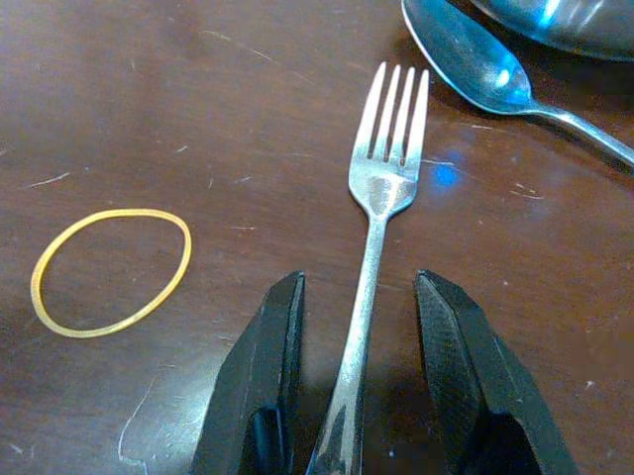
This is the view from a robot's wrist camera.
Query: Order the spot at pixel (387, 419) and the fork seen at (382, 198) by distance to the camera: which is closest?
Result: spot at pixel (387, 419)
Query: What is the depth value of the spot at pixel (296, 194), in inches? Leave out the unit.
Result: 5.0
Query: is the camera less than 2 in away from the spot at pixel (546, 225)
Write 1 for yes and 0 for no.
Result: 0
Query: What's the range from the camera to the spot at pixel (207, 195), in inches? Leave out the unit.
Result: 5.0
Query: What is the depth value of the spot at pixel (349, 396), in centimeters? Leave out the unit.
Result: 8.6
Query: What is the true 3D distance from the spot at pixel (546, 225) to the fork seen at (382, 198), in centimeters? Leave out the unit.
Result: 5.3
